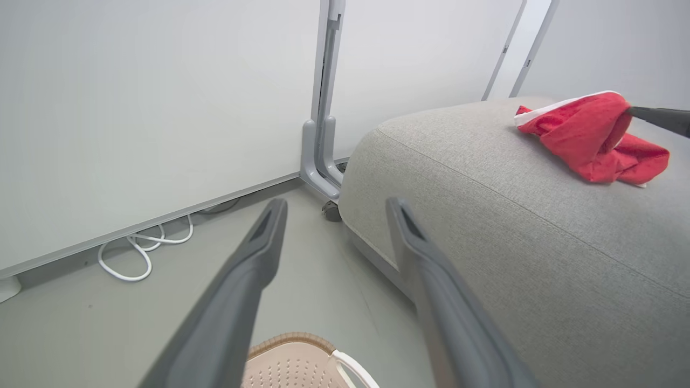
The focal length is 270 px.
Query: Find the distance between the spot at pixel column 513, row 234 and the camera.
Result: 33.1 cm.
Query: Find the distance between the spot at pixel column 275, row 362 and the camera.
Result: 33.9 cm.
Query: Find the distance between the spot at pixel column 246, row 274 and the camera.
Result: 7.2 cm.
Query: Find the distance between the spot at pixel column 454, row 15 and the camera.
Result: 88.8 cm.
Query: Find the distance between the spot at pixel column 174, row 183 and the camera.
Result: 56.3 cm.
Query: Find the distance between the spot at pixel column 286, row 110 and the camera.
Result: 66.8 cm.
